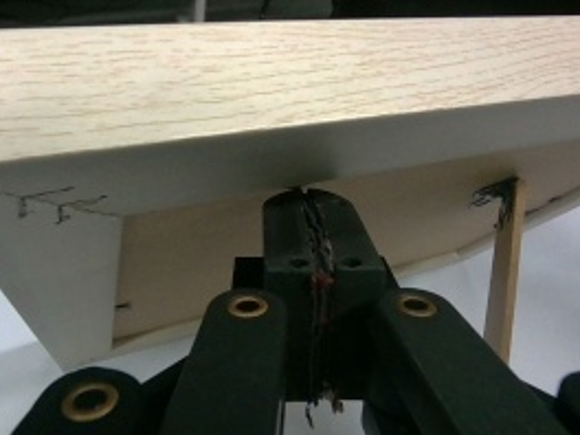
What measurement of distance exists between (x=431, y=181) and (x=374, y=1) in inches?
59.17

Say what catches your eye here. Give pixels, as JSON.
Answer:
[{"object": "grained top panel", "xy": [288, 84]}, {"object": "white end panel", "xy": [42, 271]}]

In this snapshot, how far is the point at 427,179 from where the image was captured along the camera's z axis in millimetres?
162

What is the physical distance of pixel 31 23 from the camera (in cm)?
163.1

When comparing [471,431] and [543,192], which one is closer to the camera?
[471,431]

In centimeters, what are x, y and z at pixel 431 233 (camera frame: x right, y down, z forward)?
(6.9, 0.8, 24.1)

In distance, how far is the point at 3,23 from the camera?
5.213ft

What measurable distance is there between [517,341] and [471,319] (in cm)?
2.9

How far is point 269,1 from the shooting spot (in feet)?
6.565

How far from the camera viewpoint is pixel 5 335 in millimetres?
223

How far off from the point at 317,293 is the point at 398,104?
0.115 ft

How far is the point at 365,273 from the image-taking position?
0.254ft

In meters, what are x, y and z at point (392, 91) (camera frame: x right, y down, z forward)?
(0.018, -0.022, 0.084)

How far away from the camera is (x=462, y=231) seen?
259mm

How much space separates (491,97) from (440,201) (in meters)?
0.107

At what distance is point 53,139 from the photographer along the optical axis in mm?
61

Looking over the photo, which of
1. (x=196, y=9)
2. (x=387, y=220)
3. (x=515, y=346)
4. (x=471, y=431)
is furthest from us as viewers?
(x=196, y=9)

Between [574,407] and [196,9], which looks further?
[196,9]
